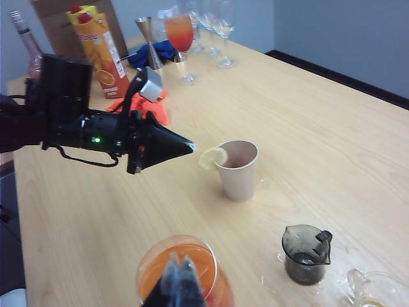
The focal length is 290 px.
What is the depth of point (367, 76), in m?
2.025
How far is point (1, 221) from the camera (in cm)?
93.5
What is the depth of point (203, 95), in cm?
83.3
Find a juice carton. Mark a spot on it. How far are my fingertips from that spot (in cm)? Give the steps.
Where the fingertips would meet: pixel (181, 265), depth ≈ 9.6 cm
Juice carton: pixel (96, 44), depth ≈ 76.2 cm
Ahead = object depth - fingertip depth = 76.2 - 9.6 = 66.6 cm
Right of the fingertips ≈ -28.2 cm
Down from the fingertips ≈ -31.8 cm
Distance = √(ahead² + right² + down²) = √(66.6² + (-28.2)² + (-31.8)²) = 79.0 cm
